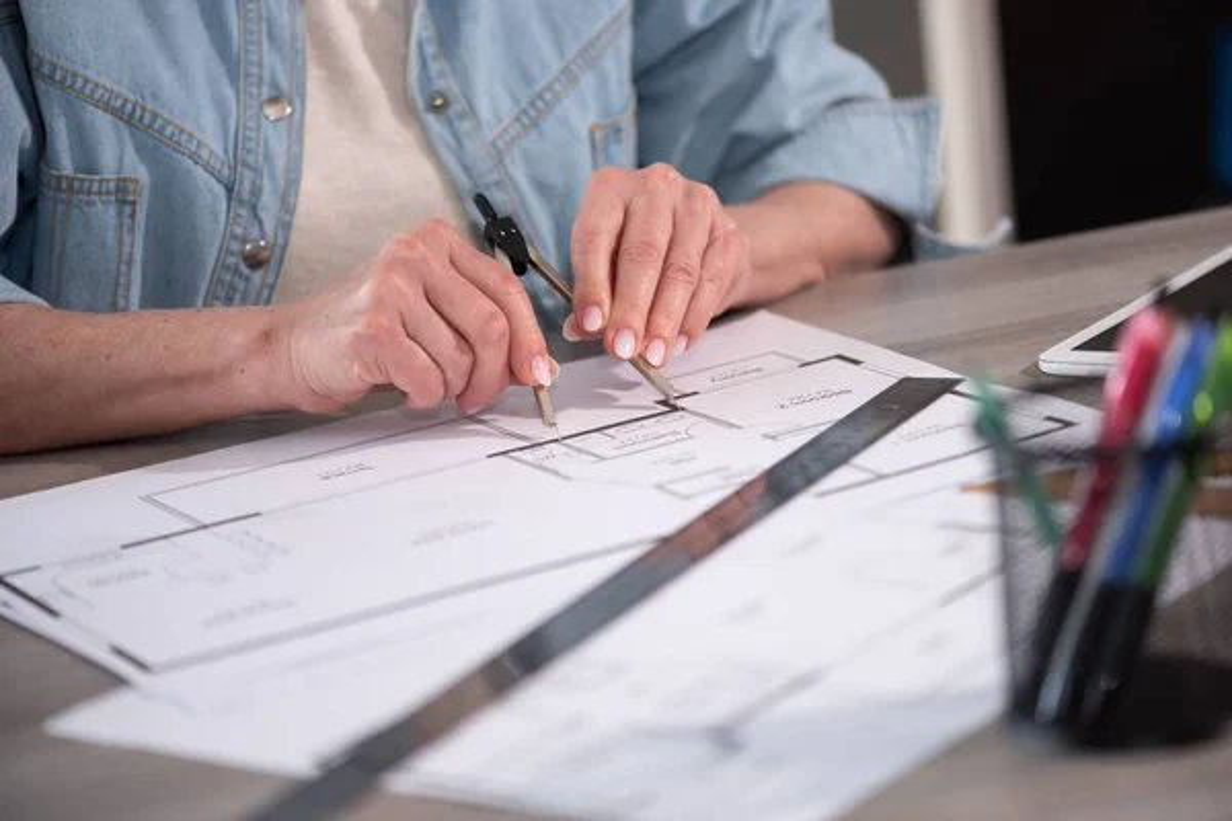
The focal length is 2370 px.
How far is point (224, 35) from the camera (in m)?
1.167
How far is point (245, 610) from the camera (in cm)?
79.2
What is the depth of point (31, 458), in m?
1.019
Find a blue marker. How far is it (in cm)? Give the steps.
Location: (1163, 458)
Edge pixels: (1113, 583), (1206, 321)
Size in the image = sqrt((1206 - 1113)**2 + (583 - 321)**2) = 278 px
True size ~ 7.6 cm
Depth = focal length * true size / size in the image = 2370 * 7.6 / 278 = 64.8 cm
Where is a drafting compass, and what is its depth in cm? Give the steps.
Location: (532, 259)
Edge pixels: (475, 196), (672, 403)
Size in the image = sqrt((672 - 475)**2 + (403 - 196)**2) = 286 px
True size ~ 12.6 cm
Depth = focal length * true size / size in the image = 2370 * 12.6 / 286 = 104.4 cm
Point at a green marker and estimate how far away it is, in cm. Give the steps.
Location: (1017, 462)
Edge pixels: (976, 378), (1058, 549)
Size in the image = sqrt((1058 - 976)**2 + (549 - 378)**2) = 190 px
True size ~ 5.2 cm
Depth = focal length * true size / size in the image = 2370 * 5.2 / 190 = 64.9 cm
